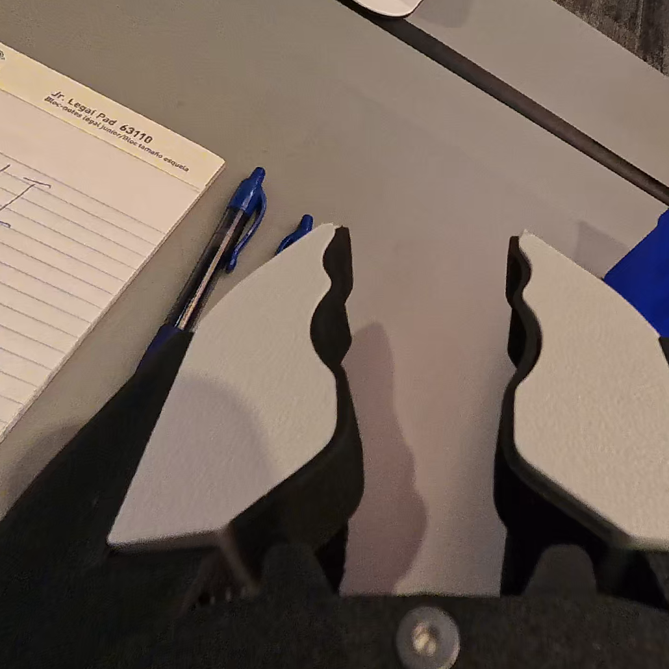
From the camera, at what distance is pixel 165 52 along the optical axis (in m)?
0.27

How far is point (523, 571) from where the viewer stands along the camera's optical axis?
0.21m

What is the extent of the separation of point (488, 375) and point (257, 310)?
0.550ft

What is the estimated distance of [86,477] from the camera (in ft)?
0.25

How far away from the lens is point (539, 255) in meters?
0.11

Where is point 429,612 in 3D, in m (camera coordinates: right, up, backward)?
(0.010, -0.027, -0.053)

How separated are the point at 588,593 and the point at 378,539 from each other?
0.15m

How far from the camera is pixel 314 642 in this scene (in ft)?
0.17

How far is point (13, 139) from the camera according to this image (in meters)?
0.23

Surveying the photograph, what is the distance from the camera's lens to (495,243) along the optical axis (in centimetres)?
27.5

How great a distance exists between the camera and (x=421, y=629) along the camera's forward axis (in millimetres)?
53

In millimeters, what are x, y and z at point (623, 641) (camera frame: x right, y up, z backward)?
(28, -28, -48)

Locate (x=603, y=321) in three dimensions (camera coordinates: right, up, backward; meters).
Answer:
(0.049, 0.002, -0.087)

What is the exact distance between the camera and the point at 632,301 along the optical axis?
0.23 meters
